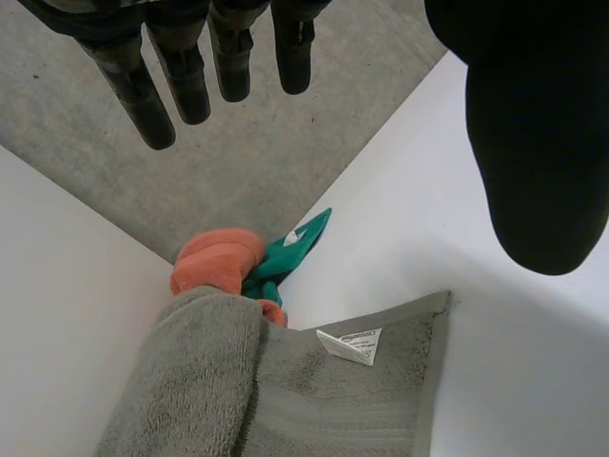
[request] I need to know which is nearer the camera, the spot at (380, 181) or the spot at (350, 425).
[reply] The spot at (350, 425)
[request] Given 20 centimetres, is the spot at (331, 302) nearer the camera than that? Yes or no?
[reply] No
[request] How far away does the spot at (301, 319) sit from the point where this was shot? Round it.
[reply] Approximately 39 centimetres
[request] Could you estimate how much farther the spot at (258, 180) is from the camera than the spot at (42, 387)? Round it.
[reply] Approximately 34 centimetres
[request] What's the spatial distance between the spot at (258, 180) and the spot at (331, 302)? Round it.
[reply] Approximately 35 centimetres
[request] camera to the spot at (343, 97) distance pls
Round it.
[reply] Approximately 64 centimetres
